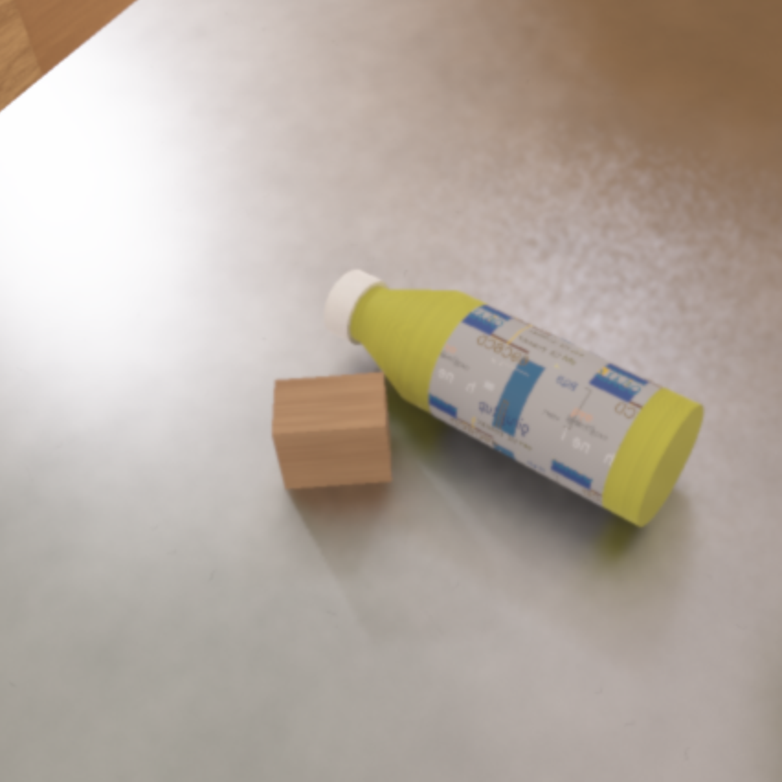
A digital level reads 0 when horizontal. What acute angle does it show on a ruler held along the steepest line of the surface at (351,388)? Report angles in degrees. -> Approximately 0 degrees
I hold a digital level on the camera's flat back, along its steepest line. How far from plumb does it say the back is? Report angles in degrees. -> Approximately 49 degrees
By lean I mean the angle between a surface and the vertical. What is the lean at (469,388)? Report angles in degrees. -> Approximately 34 degrees
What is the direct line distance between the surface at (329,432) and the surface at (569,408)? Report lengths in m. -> Approximately 0.091m
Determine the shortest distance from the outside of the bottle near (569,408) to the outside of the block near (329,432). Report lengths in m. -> Approximately 0.005m
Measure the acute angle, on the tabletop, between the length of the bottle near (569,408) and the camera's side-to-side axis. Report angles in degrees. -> Approximately 38 degrees
